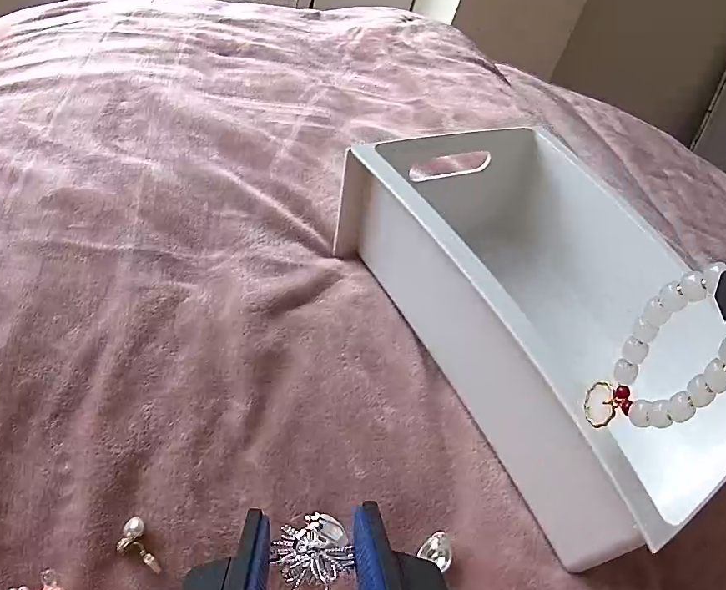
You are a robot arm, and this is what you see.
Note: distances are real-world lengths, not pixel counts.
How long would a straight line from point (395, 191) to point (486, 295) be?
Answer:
Around 0.088 m
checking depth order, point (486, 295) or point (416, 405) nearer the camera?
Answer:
Point (486, 295)
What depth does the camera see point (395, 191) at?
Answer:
Around 0.303 m
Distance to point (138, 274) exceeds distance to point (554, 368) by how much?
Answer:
Around 0.085 m
